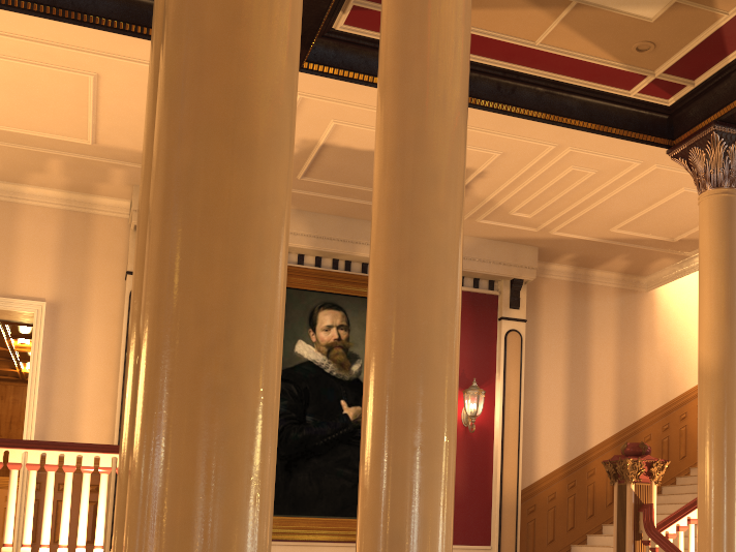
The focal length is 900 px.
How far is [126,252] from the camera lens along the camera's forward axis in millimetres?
11407

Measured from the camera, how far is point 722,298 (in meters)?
7.59

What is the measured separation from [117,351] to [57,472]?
1584mm

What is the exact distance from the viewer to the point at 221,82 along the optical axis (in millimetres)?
2304

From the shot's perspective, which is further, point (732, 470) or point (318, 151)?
point (318, 151)

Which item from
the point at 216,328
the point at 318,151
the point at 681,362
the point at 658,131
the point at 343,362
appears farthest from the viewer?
the point at 681,362

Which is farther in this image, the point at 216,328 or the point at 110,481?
the point at 110,481

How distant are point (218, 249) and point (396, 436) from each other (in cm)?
118

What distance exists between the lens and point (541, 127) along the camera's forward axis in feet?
29.7

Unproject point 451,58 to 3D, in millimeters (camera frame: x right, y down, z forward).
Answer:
(302, -791, 3512)

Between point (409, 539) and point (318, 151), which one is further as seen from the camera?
point (318, 151)

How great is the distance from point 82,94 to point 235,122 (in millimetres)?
7179

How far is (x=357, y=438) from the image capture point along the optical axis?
1136 cm

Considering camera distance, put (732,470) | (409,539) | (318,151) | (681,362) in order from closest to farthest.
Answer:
1. (409,539)
2. (732,470)
3. (318,151)
4. (681,362)

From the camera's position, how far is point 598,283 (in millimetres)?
13313

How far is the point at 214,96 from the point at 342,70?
5347 millimetres

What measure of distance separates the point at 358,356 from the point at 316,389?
705mm

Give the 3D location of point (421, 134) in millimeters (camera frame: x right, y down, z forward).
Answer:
(190, -501, 3397)

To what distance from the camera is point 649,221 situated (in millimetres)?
11316

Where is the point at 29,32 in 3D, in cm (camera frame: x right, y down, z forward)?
(-276, -192, 798)

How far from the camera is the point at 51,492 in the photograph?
6.90 metres

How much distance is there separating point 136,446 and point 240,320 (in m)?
0.38

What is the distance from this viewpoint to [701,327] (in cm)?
766
